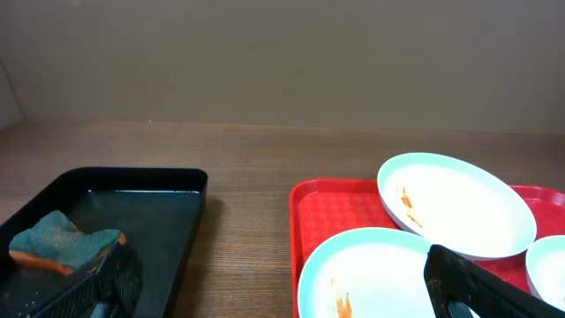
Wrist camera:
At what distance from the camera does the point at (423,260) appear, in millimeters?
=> About 304 mm
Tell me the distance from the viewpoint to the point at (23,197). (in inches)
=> About 15.0 in
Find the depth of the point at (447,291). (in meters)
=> About 0.082 m
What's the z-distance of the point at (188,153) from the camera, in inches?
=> About 19.9 in
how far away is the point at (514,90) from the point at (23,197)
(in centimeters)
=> About 87.2 cm
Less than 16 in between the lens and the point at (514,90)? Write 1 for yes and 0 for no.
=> 0
